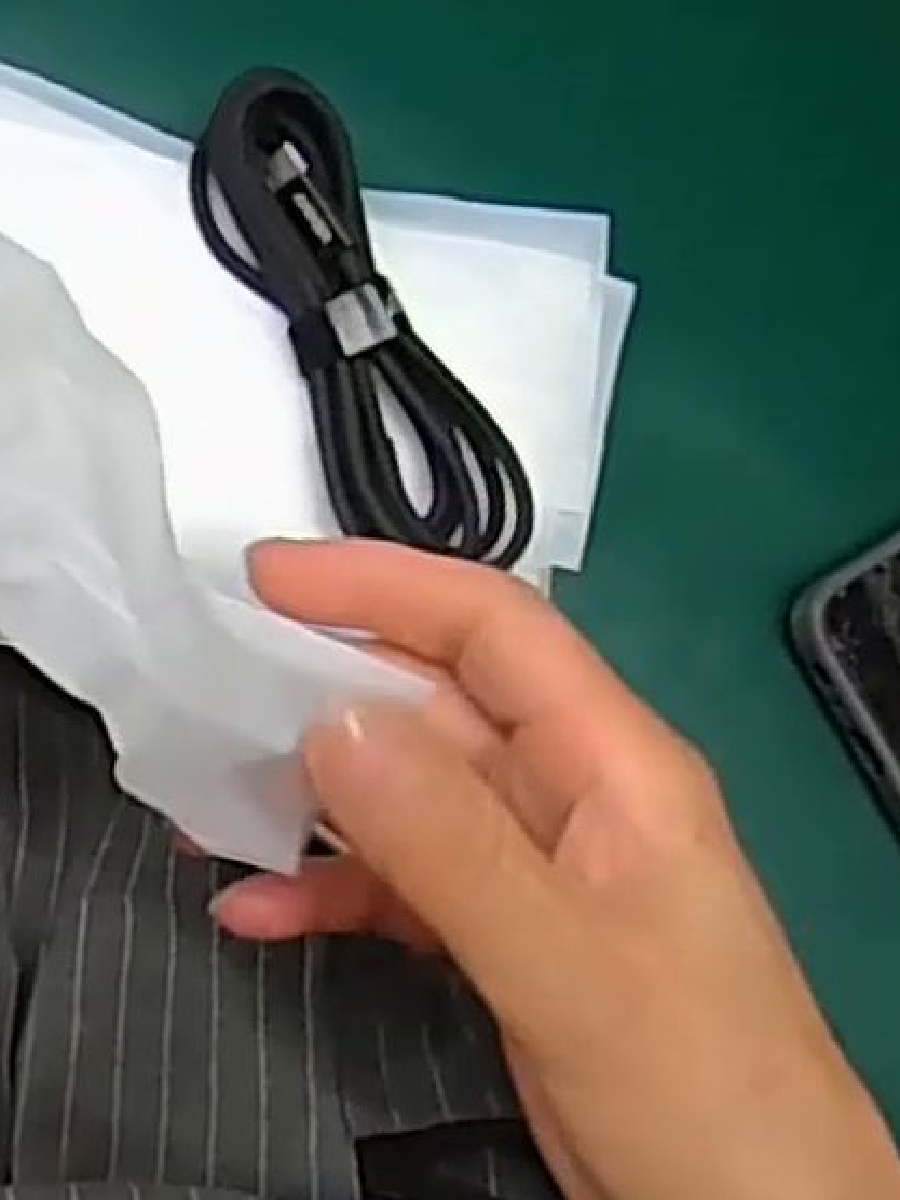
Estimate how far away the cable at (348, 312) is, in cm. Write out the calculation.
Endpoints: (243, 72), (507, 569)
True size: about 12.2 cm
Apparent size = sqrt((507 - 243)^2 + (569 - 72)^2) = 563 px
Focal length: about 1550 px
Depth = focal length * true size / apparent size = 1550 * 12.2 / 563 = 33.6 cm
